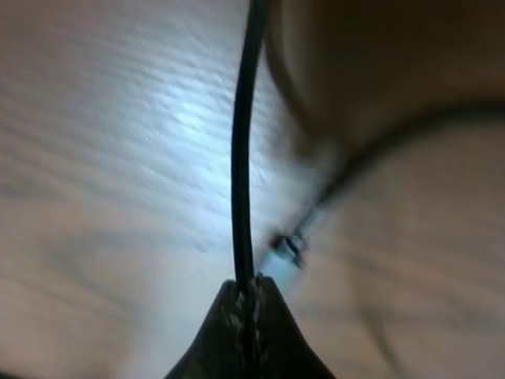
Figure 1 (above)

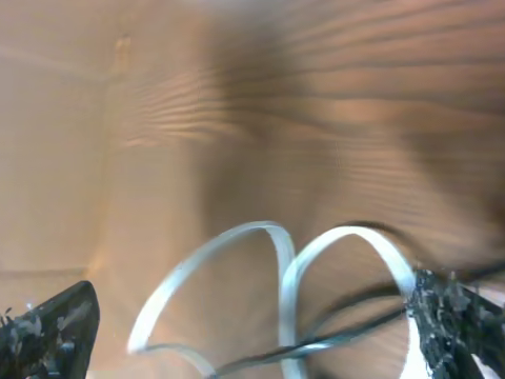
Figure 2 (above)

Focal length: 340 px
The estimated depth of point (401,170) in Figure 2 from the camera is 151 mm.
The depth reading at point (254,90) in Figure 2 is 254 mm.
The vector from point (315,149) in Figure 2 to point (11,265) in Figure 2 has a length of 645 mm.
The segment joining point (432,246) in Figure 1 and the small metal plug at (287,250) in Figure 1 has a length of 53 mm.
